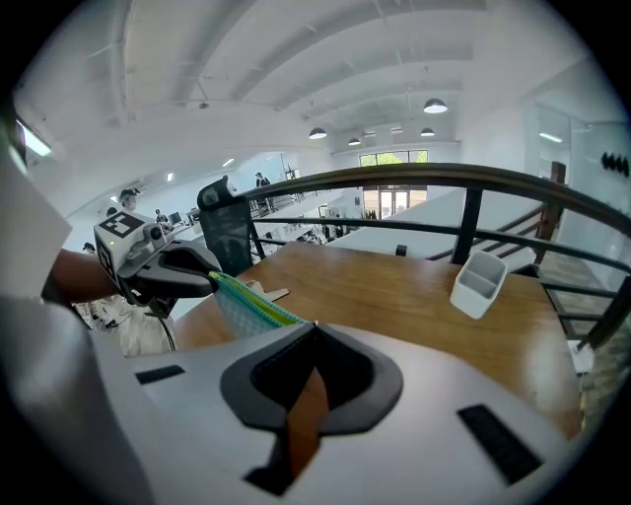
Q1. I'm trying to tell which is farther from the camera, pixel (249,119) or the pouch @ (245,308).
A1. Pixel (249,119) is further.

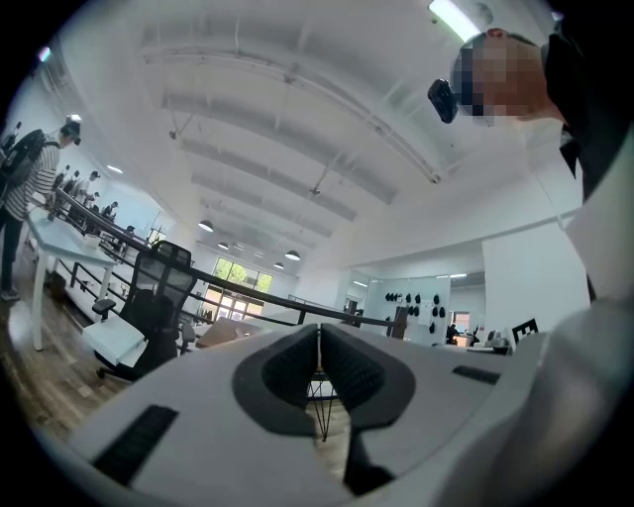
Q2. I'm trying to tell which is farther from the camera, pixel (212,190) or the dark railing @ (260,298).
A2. Pixel (212,190) is further.

